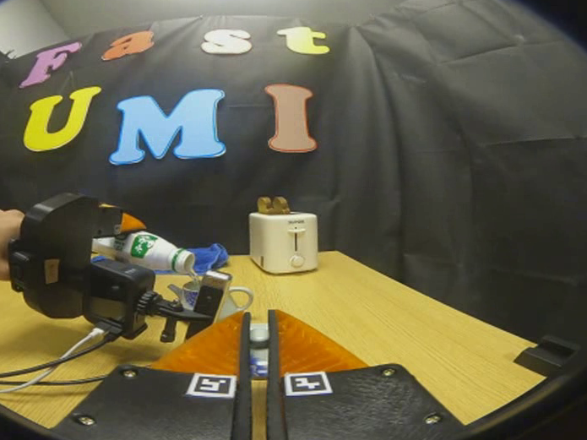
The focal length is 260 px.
- If I'm looking through this camera, how far away is the toaster at <283, 241>? Answer in inches.
- The depth of the toaster at <283, 241> is 22.1 inches.
- Check which of point <444, 270> and point <404, 220> is farther from the camera.
- Between point <444, 270> and point <404, 220>, the more distant from the lens is point <404, 220>.
- Give the depth of point <167, 146> relative to the camera. Answer in inches.
- The estimated depth of point <167, 146> from the camera is 26.8 inches.
- Distance of point <176, 56> from camera < 50 inches?
- Yes.
- Taking depth into account, what's the distance between point <444, 270> and the toaster at <283, 241>? Answer in inches.
- Taking depth into account, point <444, 270> and the toaster at <283, 241> are 20.6 inches apart.
- Is point <277, 408> or point <396, 309> the nearer one?
- Of point <277, 408> and point <396, 309>, the lower depth value goes to point <277, 408>.
- how far is point <396, 309> from point <404, 220> in real life
Answer in inches.
- The segment joining point <404, 220> and point <396, 309> has a length of 18.8 inches.
- What's the depth of point <217, 46> in this frame? Answer in inches.
- The distance from the camera to point <217, 46> is 26.8 inches.
